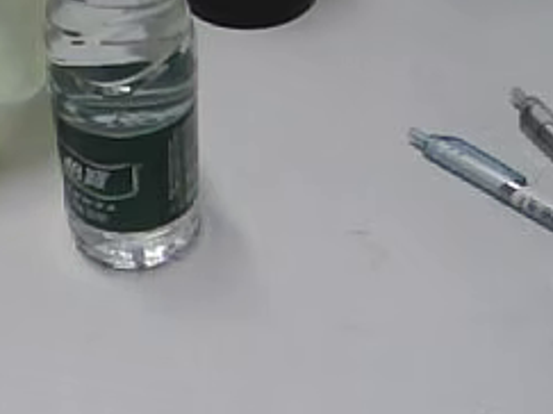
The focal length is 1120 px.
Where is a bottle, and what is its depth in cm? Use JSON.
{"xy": [121, 35], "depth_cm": 40.0}
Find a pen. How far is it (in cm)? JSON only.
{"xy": [542, 126], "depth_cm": 52.8}
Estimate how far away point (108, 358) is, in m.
0.453
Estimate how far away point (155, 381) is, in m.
0.444
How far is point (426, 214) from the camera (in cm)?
50.2
